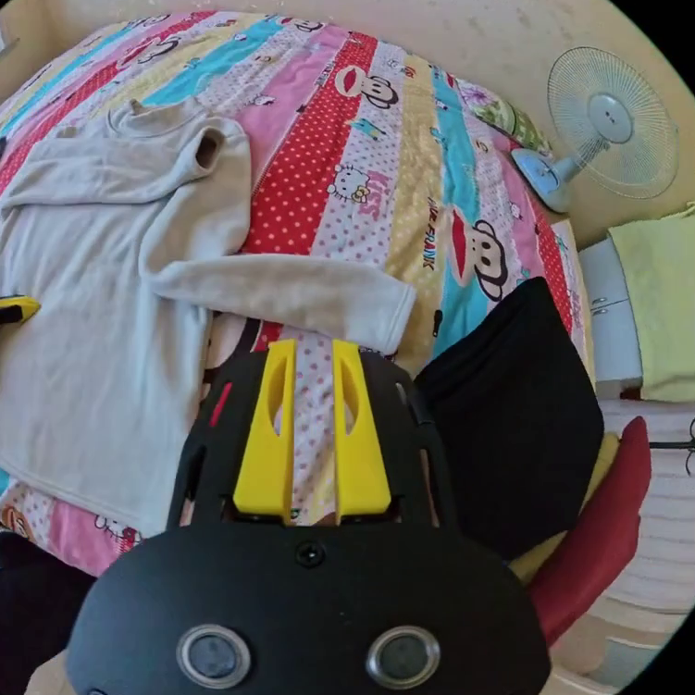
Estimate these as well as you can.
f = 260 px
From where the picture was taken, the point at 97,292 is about 19 centimetres away.
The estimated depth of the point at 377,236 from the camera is 31 centimetres.
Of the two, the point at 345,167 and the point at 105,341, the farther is the point at 345,167.
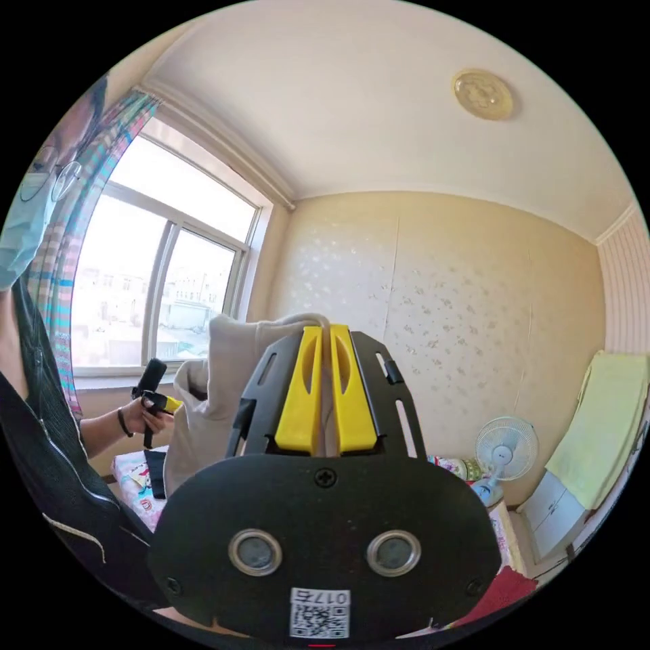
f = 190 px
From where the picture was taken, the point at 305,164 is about 131 centimetres away.
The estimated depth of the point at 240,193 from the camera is 146 centimetres.
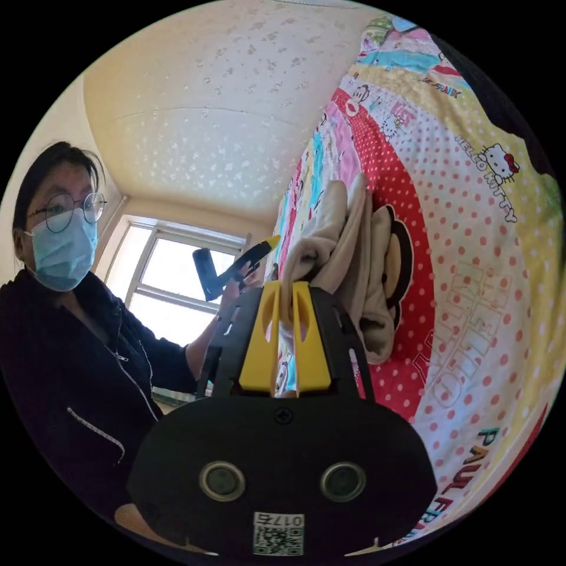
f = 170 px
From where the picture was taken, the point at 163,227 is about 160 centimetres away.
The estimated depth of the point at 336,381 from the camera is 6 centimetres.
